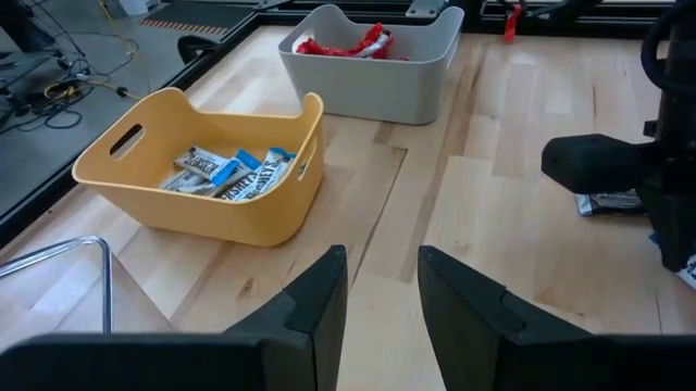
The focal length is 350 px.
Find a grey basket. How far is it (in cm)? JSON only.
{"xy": [383, 90], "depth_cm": 38.0}
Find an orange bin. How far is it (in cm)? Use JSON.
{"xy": [124, 164], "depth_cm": 34.6}
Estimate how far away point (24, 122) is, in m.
2.21
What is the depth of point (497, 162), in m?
0.35
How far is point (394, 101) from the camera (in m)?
0.39
